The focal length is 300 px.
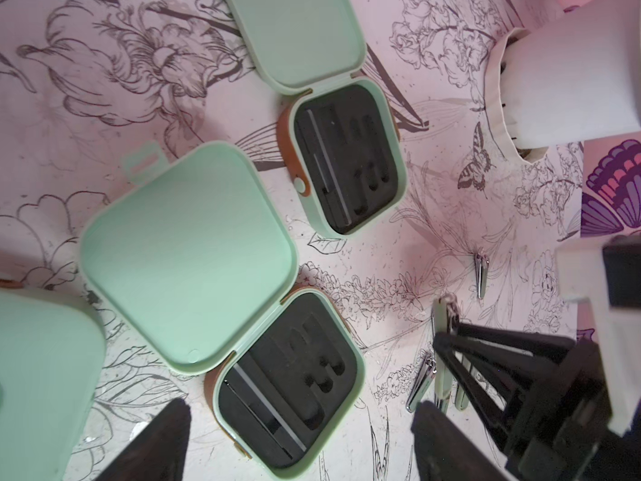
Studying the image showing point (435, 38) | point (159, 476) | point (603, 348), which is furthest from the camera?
point (435, 38)

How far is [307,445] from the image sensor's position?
0.227 m

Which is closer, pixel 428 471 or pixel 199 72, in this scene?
pixel 428 471

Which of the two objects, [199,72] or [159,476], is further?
[199,72]

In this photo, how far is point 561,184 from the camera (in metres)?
0.533

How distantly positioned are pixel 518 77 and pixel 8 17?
457mm

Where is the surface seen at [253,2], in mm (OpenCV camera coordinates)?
(-47, -153, 210)

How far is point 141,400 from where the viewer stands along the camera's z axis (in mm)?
175

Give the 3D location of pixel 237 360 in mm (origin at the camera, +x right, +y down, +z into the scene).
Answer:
(-55, 73, 195)

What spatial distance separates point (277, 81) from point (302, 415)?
0.228 meters

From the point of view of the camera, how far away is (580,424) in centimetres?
16.9

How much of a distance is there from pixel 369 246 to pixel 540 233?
359 mm

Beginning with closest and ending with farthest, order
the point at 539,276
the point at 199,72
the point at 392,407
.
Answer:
1. the point at 199,72
2. the point at 392,407
3. the point at 539,276

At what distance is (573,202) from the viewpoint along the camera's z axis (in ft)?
1.842

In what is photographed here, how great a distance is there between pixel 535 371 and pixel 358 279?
134 millimetres

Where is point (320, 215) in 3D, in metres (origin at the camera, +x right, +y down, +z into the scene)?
(-0.002, -0.017, 0.226)

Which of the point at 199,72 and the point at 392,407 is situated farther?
the point at 392,407

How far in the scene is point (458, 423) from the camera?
1.181 ft

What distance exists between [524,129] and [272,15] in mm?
336

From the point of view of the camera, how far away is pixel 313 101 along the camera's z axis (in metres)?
0.228

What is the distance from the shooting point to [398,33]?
11.98 inches

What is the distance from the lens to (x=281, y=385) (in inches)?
8.45

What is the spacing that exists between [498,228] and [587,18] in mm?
217
